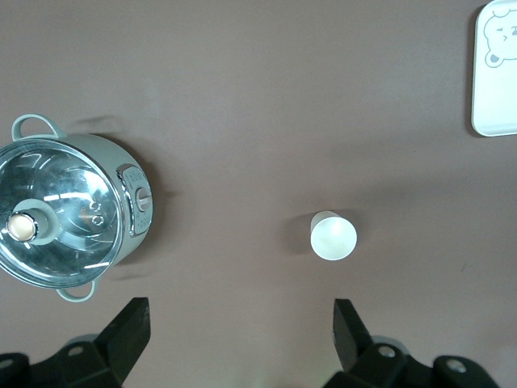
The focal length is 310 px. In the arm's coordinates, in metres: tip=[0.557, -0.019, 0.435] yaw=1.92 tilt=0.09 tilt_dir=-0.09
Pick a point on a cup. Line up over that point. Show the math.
Cup: pixel (333, 234)
Where the gripper would land: (264, 190)
Gap right in the image ~ 0.115 m
Gap up in the image ~ -0.063 m
Image right, in the arm's axes = (cos(yaw), sin(yaw)) = (cos(1.92), sin(1.92)) = (-0.342, 0.940)
Image up, in the arm's axes = (-sin(yaw), cos(yaw)) = (-0.940, -0.342)
Move = gap right * image right + gap up * image up = 0.115 * (-0.342, 0.940) + (-0.063) * (-0.940, -0.342) = (0.020, 0.130) m
Goal = tip + move = (0.557, -0.019) + (0.020, 0.130) = (0.577, 0.111) m
Length of the move = sqrt(0.020**2 + 0.130**2) = 0.132 m
Lined up before the move (within 0.02 m)? 0.132 >= 0.02, so no
